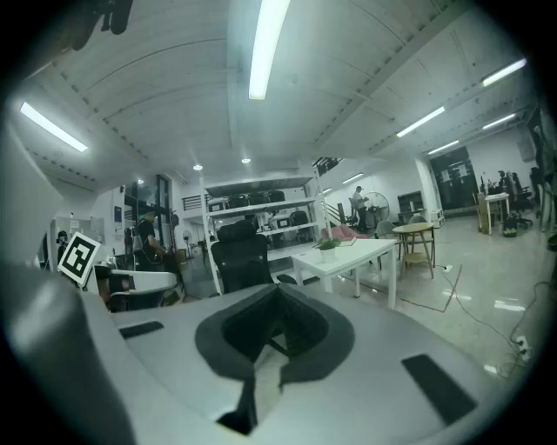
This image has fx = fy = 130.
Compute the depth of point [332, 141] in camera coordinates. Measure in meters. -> Approx. 2.82m
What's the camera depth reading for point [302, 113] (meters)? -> Approx. 1.86m
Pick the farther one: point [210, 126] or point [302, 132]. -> Point [302, 132]
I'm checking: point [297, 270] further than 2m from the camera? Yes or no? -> No
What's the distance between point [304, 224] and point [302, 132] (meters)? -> Approx. 1.92m
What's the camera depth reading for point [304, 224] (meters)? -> Approx. 2.08m
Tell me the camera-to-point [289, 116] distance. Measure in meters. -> Approx. 1.92m
